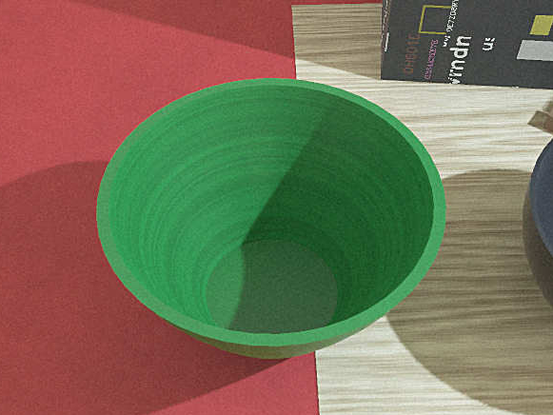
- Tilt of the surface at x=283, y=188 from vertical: 27°
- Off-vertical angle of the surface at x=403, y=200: 23°
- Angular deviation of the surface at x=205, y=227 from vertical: 28°
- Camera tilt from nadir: 40°
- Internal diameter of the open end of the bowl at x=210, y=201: 12.3 centimetres
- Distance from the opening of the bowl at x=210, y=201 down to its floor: 6.7 centimetres
